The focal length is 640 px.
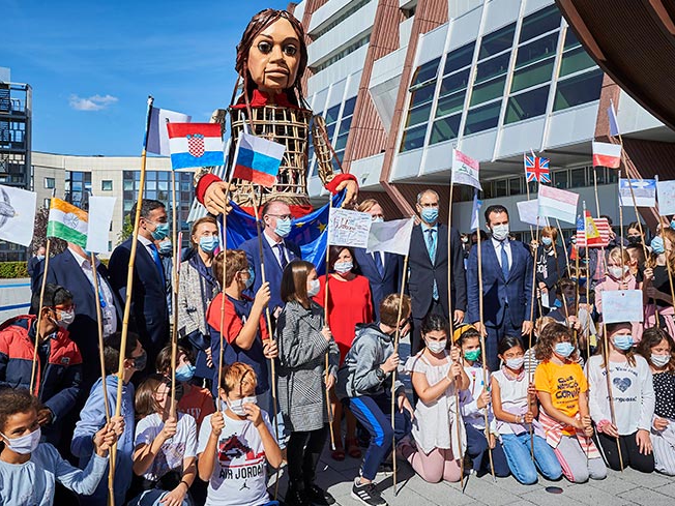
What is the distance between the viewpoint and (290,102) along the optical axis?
704cm

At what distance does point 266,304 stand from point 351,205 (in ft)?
8.00

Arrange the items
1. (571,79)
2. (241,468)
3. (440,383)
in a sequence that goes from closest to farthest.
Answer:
(241,468), (440,383), (571,79)

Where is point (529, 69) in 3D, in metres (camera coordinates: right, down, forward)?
(6.75, -6.44, 22.49)

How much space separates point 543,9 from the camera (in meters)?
22.2

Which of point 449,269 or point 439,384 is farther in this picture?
point 449,269

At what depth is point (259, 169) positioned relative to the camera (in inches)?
183

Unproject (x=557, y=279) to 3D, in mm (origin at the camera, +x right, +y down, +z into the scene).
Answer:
(3140, 384, 9141)

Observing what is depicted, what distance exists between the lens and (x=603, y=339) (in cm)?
528

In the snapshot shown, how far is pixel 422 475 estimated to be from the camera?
477cm

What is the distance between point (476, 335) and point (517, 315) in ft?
4.10

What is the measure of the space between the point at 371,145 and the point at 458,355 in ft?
94.2

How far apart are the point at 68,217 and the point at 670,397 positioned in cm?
464

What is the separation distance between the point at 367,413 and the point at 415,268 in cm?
190

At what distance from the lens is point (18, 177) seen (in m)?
56.4

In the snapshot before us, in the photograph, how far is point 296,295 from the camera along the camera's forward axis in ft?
14.2

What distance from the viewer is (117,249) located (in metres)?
5.29

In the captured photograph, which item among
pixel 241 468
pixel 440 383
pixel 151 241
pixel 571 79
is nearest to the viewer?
pixel 241 468

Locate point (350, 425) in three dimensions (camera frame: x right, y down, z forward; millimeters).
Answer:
(113, 1515, 5591)

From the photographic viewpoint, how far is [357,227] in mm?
4697

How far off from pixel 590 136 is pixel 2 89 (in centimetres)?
5289

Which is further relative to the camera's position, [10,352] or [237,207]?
[237,207]

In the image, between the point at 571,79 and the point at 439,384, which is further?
the point at 571,79
